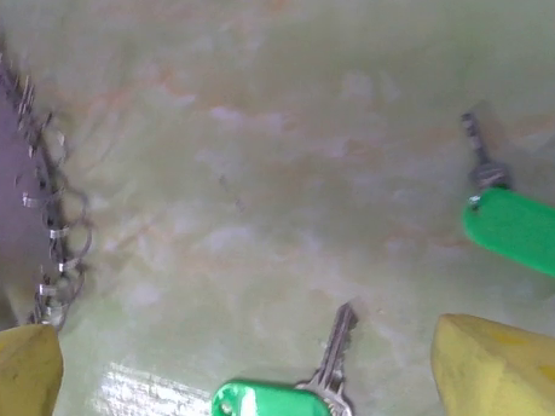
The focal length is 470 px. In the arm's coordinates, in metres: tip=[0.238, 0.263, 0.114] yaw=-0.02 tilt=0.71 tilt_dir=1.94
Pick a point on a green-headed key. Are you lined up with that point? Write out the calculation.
Green-headed key: at (541, 236)
Spot straight below the gripper: (325, 298)
Error right in the image ≈ 0.079 m
Error up in the image ≈ 0.022 m
Image right, in the arm's axes = (cos(yaw), sin(yaw)) = (cos(-0.02), sin(-0.02)) = (1.000, -0.020)
Image up, in the arm's axes = (-sin(yaw), cos(yaw)) = (0.020, 1.000)
Move = error right × image right + error up × image up = 0.079 × (1.000, -0.020) + 0.022 × (0.020, 1.000) = (0.079, 0.020) m
New position = tip + move = (0.238, 0.263) + (0.079, 0.020) = (0.317, 0.283) m
Distance to move = √(0.079² + 0.020²) = 0.081 m
Lined up (within 0.02 m)? 0.081 ≥ 0.02, so no
